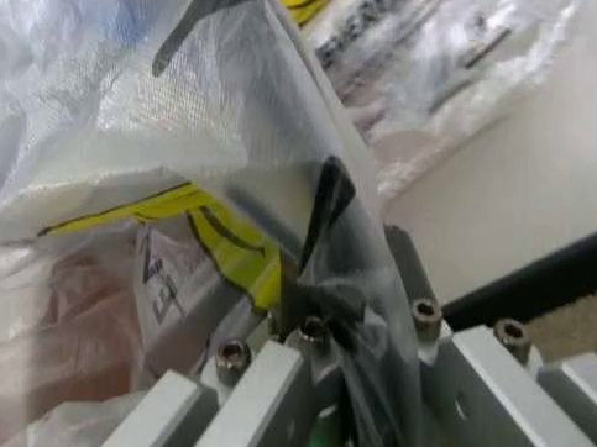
Q1. How far is the surface at 471,264 from me, looking through this camera in cm? Tell me briefly.
A1. Looks like 41.8 cm.

Q2. Please compare the surface at 459,24 and the surface at 460,237 and say which is nearer to the camera. Tell me briefly.
A2. Looks like the surface at 459,24.

Q3. Please report the distance between the lens and the surface at 376,83. In cm, please. Tell me briefly.
A3. 33.2 cm or so.

